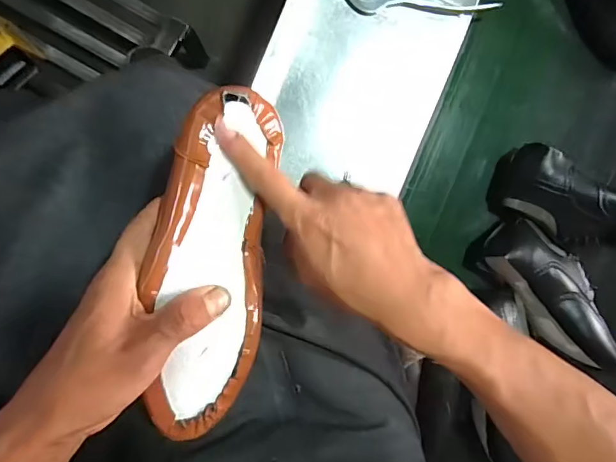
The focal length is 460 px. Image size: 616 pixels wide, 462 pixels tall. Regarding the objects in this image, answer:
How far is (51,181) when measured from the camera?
1.601 ft

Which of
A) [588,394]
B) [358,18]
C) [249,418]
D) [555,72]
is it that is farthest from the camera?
[555,72]

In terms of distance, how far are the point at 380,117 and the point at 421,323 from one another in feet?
1.159

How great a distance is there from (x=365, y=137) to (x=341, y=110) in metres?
0.046

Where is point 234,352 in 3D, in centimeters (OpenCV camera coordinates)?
(-5.1, 8.8, 34.5)

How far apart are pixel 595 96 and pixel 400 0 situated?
0.336 meters

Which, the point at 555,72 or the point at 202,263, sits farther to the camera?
the point at 555,72

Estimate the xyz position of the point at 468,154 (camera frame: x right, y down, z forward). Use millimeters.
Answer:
(229, -108, 631)

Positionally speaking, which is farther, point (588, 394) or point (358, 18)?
point (358, 18)

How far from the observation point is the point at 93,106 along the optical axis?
506 millimetres

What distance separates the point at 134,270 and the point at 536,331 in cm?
52.6

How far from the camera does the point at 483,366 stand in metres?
0.297

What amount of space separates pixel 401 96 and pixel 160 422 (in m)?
0.456

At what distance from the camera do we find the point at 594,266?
0.633 meters

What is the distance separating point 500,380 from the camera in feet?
0.962

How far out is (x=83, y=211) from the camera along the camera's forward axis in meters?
0.499

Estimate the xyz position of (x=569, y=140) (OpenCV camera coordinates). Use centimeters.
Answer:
(39.1, -13.5, 64.6)

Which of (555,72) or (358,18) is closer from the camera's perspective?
(358,18)

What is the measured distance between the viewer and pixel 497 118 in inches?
24.79

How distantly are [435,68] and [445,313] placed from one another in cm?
39.1

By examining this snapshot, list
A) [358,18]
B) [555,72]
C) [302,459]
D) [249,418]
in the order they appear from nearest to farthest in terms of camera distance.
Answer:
[302,459] → [249,418] → [358,18] → [555,72]

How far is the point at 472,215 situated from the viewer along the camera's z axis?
25.12 inches

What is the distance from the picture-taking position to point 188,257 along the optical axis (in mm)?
329
